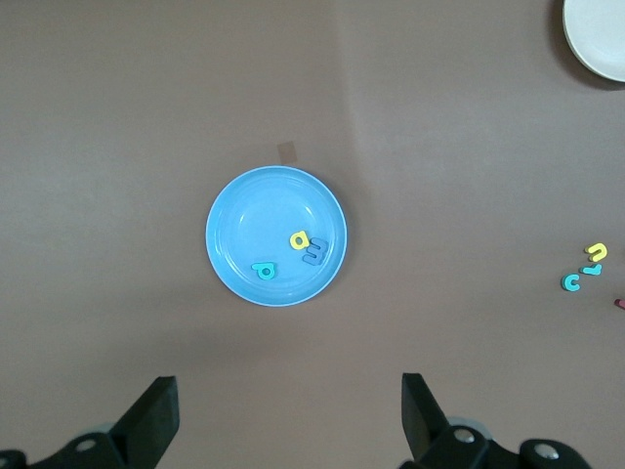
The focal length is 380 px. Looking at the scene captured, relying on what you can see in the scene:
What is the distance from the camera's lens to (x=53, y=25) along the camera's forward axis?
0.536m

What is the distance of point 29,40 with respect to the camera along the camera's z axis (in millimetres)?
538

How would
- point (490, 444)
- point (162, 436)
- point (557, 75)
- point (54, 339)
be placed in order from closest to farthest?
1. point (490, 444)
2. point (162, 436)
3. point (557, 75)
4. point (54, 339)

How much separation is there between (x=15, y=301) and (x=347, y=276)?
504mm

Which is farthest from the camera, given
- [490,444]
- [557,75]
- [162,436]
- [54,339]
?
[54,339]

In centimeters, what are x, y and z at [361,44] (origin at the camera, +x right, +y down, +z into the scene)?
(6.5, -27.5, 53.2)

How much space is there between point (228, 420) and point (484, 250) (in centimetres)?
46.6

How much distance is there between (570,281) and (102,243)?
27.35 inches

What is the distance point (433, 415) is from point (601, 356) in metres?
0.609

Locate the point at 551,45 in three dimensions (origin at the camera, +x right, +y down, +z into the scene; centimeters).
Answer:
(33.3, -27.3, 53.0)

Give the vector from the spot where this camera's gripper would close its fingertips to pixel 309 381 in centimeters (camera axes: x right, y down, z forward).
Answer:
(0.0, 15.5, 40.9)

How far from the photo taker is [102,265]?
0.563 meters

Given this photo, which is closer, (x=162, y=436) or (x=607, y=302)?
(x=162, y=436)

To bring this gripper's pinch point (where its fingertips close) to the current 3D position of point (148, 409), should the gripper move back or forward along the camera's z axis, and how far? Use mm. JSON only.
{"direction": "back", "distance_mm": 40}

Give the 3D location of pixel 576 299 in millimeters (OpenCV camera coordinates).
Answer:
(388, 90, 558)

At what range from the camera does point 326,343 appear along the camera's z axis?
56.8 cm

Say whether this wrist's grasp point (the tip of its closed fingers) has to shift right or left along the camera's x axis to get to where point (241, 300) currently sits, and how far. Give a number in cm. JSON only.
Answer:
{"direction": "left", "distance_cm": 10.0}

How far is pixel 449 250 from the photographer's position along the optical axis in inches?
21.81

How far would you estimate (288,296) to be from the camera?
0.550m

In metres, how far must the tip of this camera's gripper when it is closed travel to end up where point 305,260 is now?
0.388

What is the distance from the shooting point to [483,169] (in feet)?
1.784

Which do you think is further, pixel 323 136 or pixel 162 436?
pixel 323 136

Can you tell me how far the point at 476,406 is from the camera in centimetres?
57.4

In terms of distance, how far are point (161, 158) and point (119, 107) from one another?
3.71 inches

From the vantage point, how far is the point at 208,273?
56.2cm

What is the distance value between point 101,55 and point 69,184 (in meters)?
0.191
